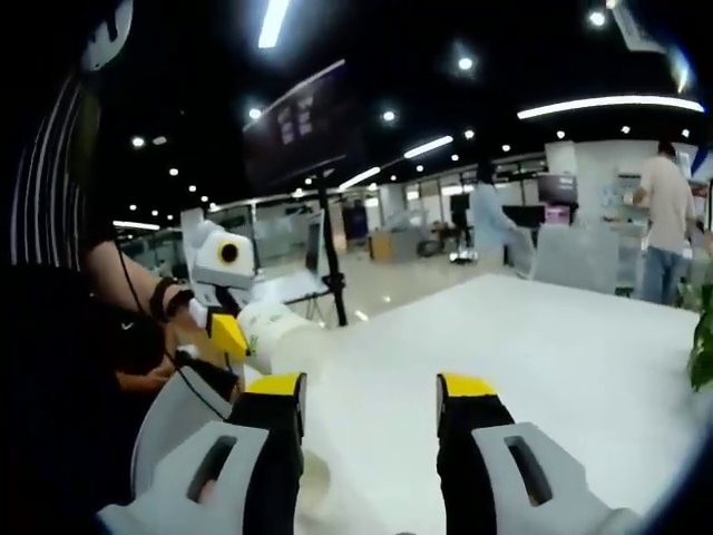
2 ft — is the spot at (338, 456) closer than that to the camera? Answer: yes
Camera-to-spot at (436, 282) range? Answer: From the lens, the spot at (436, 282) is about 12.5 ft away.
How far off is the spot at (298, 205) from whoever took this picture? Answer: The distance from the camera to the spot at (298, 205) is 19.1 ft.
